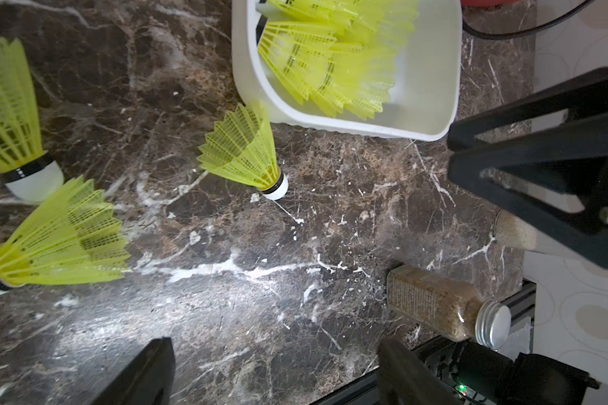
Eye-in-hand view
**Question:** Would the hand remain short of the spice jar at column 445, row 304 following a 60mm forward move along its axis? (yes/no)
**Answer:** yes

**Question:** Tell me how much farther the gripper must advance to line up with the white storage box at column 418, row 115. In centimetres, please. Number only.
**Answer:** 26.6

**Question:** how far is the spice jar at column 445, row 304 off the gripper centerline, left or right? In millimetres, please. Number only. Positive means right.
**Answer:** 182

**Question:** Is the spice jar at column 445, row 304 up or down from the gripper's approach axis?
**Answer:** down

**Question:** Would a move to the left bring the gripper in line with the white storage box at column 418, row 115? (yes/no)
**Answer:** no

